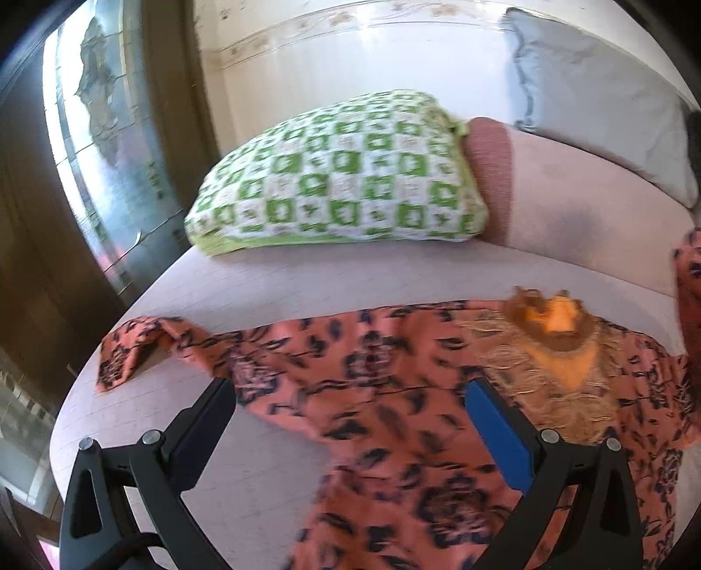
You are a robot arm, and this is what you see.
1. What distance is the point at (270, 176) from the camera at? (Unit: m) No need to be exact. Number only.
0.38
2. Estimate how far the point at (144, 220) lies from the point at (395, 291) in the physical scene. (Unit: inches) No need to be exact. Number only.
29
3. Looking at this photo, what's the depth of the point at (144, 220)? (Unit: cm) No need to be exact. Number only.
60
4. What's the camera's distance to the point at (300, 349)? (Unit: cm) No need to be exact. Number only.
30
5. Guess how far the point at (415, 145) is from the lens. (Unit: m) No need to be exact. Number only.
0.36
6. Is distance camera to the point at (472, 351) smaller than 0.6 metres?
yes
